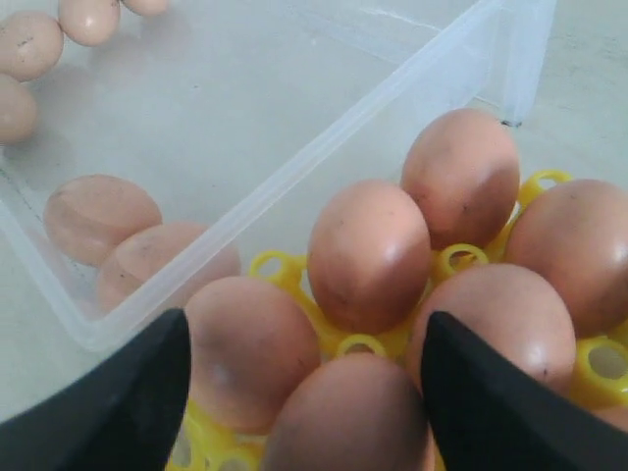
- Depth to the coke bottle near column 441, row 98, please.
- not in the image
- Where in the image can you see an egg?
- column 348, row 412
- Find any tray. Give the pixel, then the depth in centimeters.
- column 450, row 258, 16.5 cm
